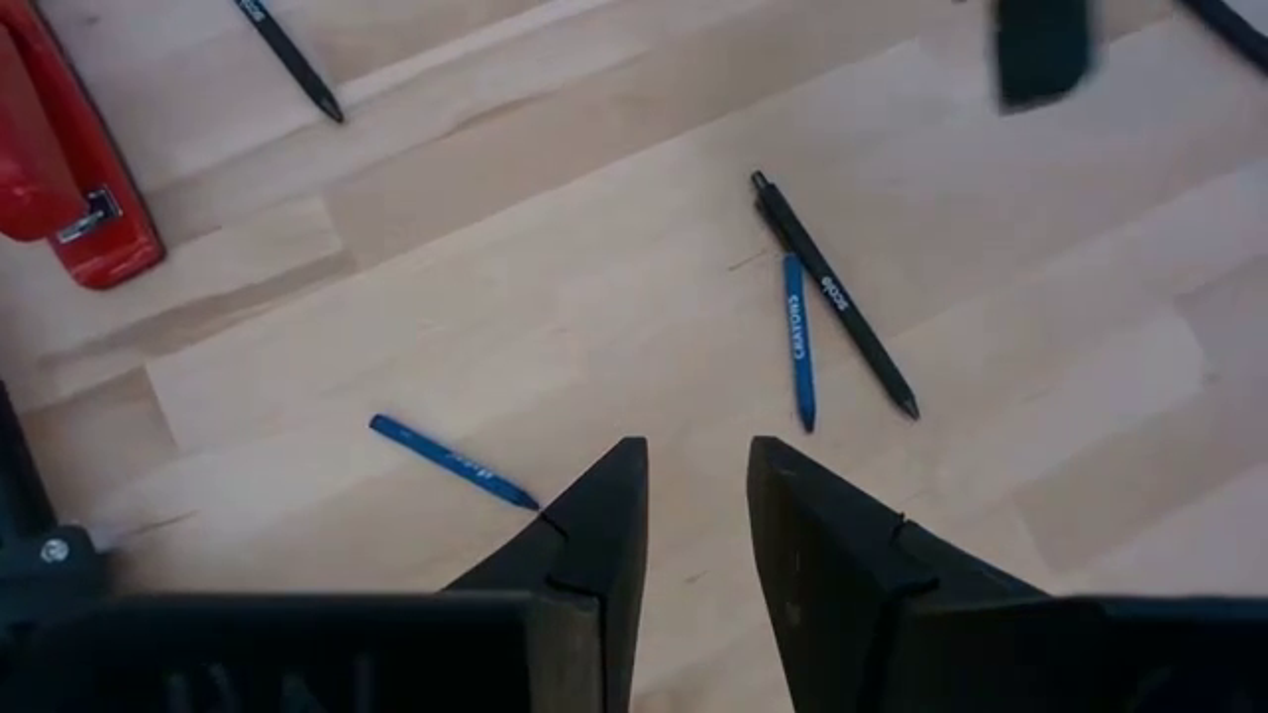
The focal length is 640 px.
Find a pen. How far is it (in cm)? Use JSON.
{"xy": [773, 206], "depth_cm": 32.3}
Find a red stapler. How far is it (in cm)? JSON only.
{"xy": [72, 206], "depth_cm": 26.7}
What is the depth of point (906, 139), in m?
0.339
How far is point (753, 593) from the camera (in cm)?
30.3
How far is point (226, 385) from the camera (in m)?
0.299
